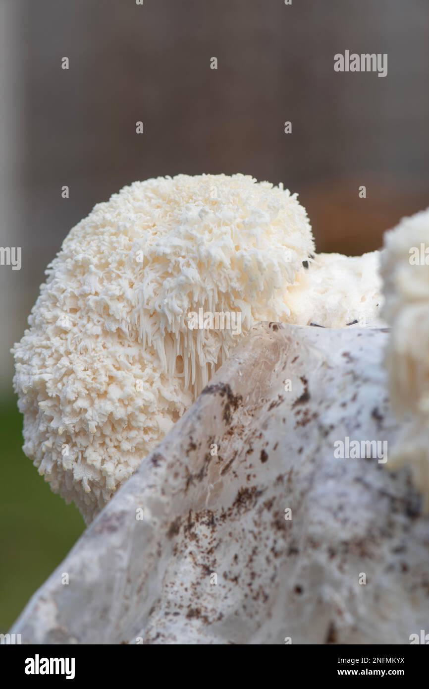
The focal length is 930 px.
(1) Estimate how far from the lens the lion's mane mushroom at (142, 315) is.
Solution: 32.0 centimetres
